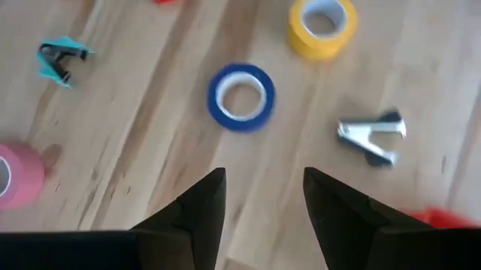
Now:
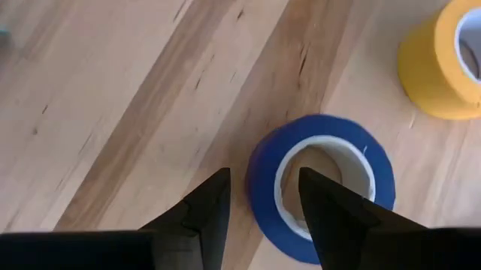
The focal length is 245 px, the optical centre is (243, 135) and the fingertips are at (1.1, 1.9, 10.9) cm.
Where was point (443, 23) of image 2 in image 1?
[294, 8]
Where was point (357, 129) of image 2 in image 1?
[254, 68]
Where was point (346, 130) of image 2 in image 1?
[249, 69]
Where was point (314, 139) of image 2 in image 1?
[234, 75]
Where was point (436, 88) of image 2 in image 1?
[300, 43]
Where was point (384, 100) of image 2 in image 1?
[281, 55]
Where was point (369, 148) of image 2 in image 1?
[262, 78]
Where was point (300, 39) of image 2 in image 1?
[231, 33]
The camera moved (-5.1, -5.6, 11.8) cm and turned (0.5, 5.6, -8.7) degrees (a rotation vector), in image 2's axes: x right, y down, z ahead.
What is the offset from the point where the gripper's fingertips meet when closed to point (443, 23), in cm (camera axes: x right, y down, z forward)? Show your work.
Match in image 1: (294, 8)
Lens distortion: small
Corrected for the turn = (294, 8) rotated by (-0.5, -5.6, 8.7) degrees = (287, 20)
Disparity in x = 287 - 443 = -156 px
Pixels from centre = 287 - 243 = 44 px
Depth = (focal length * move right - pixels from centre * move ahead) / disparity = (245 * (-5.1) - 44 * 11.8) / (-156) = (-1249.5 - 519.2) / (-156) = -1768.7 / (-156) = 11.3 cm
Right of the camera: about 9.4 cm
Down from the camera: about -5.3 cm
Offset = (right, down, depth) - fingertips = (9.4, -5.3, 11.3) - (1.1, 1.9, 10.9) = (8.3, -7.2, 0.4) cm
If I closed now, would that point be between the fingertips? no
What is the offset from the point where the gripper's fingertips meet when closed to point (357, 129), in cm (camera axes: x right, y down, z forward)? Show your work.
Match in image 1: (254, 68)
Lens distortion: small
Corrected for the turn = (254, 68) rotated by (-0.5, -5.6, 8.7) degrees = (240, 71)
Disparity in x = 240 - 357 = -117 px
Pixels from centre = 240 - 243 = -3 px
Depth = (focal length * move right - pixels from centre * move ahead) / disparity = (245 * (-5.1) - (-3) * 11.8) / (-117) = (-1249.5 - (-35.4)) / (-117) = -1214.1 / (-117) = 10.4 cm
Right of the camera = (x - centre x) * depth / focal length = (357 - 243) * 10.4 / 245 = 4.8 cm
Down from the camera = (y - centre y) * depth / focal length = (129 - 135) * 10.4 / 245 = -0.3 cm
Offset = (right, down, depth) - fingertips = (4.8, -0.3, 10.4) - (1.1, 1.9, 10.9) = (3.7, -2.2, -0.5) cm
If I closed now, would that point be between the fingertips? no
